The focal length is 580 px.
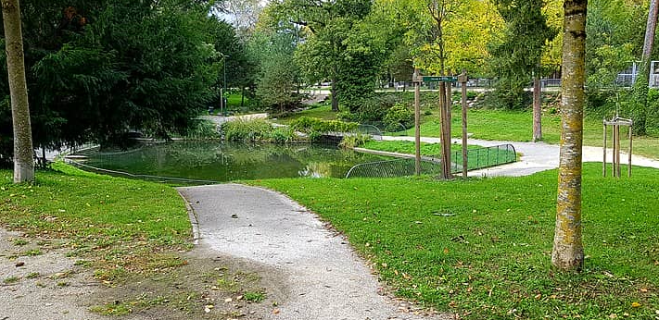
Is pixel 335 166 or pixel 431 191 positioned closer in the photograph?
pixel 431 191

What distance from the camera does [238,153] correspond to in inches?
1215

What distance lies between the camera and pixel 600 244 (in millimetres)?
6603

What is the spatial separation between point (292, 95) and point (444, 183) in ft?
115

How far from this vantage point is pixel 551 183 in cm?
1207

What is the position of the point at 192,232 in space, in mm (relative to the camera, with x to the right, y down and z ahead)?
(-1840, 975, 7779)

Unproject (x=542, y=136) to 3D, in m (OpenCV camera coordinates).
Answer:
(10.63, -1.18, 29.19)

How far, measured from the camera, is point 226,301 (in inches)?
202

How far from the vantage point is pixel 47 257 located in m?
6.51

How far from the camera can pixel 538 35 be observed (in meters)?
9.34

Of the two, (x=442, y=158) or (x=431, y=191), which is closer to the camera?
(x=431, y=191)

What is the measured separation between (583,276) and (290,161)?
22520mm

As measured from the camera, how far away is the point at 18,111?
1019 cm

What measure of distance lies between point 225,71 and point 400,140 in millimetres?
23691

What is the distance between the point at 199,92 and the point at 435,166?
334 inches

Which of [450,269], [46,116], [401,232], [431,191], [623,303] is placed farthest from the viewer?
[46,116]

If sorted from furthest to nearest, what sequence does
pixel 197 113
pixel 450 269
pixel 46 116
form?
pixel 197 113 > pixel 46 116 > pixel 450 269

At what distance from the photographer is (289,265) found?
625cm

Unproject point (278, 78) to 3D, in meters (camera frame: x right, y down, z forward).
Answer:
(-3.93, -6.31, 44.69)

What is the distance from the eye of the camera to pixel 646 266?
225 inches

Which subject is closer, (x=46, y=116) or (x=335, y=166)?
(x=46, y=116)

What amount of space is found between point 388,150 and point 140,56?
16.5m

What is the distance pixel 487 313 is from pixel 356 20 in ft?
119
